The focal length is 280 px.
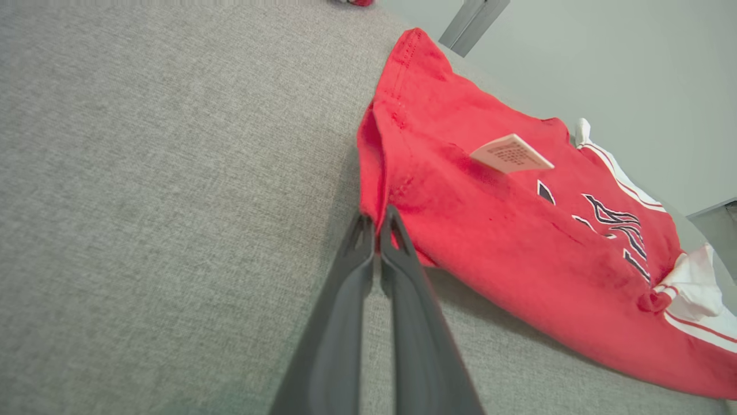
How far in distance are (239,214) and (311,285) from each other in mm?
45

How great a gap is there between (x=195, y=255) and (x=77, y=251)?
3.9 centimetres

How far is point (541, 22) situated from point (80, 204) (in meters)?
0.738

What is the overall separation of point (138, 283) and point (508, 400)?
0.179 m

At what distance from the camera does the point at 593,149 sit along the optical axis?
12.78 inches

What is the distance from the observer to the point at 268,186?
137 millimetres

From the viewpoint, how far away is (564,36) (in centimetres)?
56.4

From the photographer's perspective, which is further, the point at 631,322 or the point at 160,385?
the point at 631,322

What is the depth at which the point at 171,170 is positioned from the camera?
12.2 cm

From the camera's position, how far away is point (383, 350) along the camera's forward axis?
12.6 centimetres

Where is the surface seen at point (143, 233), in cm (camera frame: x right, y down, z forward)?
(-8.8, 1.4, 10.7)

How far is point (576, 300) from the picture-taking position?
179 millimetres

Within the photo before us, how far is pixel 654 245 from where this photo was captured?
0.275 m

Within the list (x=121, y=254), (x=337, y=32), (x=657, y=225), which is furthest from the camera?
(x=657, y=225)

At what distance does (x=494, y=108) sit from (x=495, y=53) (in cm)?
45.8

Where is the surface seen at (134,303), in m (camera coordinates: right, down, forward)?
(-0.084, 0.038, 0.097)

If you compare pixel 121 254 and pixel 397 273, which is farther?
pixel 121 254

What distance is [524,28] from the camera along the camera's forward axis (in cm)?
56.8

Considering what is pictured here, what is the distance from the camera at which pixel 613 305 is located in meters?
0.196

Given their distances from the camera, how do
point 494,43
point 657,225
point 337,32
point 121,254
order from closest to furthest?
point 121,254 < point 337,32 < point 657,225 < point 494,43

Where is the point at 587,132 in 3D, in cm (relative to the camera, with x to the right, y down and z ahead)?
(27.5, -8.1, 34.4)

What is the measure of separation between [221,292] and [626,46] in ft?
2.684
